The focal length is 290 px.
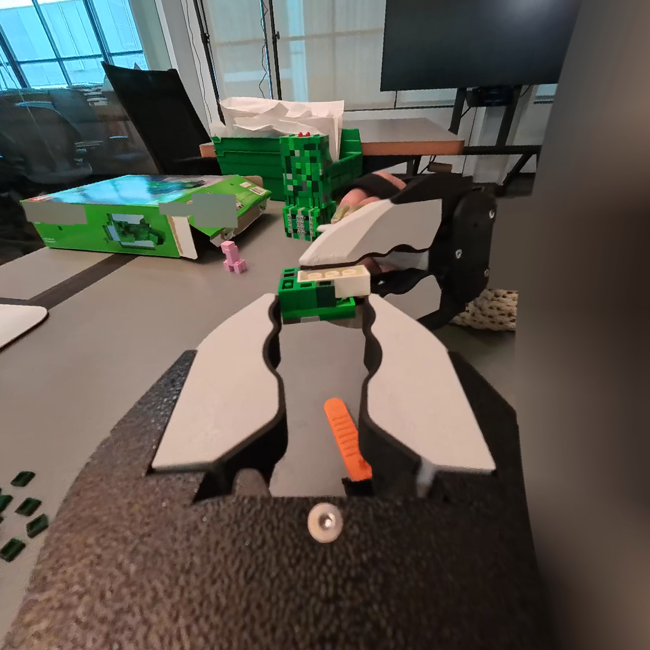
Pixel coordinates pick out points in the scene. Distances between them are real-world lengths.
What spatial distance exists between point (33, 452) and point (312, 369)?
19.8cm

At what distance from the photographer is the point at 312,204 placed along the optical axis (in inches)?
17.99

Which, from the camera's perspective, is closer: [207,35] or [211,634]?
[211,634]

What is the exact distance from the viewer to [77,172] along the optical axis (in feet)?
9.081

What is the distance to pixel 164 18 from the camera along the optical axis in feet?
9.931

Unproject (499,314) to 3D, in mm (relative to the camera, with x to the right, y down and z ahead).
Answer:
(161, -10, 271)

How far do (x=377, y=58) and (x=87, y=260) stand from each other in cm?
416.8

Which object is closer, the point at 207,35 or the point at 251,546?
the point at 251,546

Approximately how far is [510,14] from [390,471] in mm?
3084

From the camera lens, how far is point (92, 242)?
0.456m

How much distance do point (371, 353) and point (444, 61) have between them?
2.956 meters

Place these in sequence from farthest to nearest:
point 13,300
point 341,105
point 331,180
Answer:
1. point 341,105
2. point 331,180
3. point 13,300

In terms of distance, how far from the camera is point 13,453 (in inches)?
7.72

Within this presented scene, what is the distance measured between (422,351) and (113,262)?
50.0cm

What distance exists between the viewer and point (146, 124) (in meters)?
1.142

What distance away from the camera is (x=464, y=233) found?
0.597ft

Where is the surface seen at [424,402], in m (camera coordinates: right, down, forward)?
(0.026, 0.020, 0.077)

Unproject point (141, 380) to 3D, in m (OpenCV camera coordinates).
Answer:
(-0.153, 0.046, 0.245)

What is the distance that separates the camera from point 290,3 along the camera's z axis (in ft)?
10.253

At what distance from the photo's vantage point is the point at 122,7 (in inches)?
126.53

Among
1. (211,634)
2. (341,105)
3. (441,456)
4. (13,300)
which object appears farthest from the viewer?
(341,105)

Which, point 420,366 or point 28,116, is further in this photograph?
point 28,116

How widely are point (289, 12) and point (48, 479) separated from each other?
15.293ft
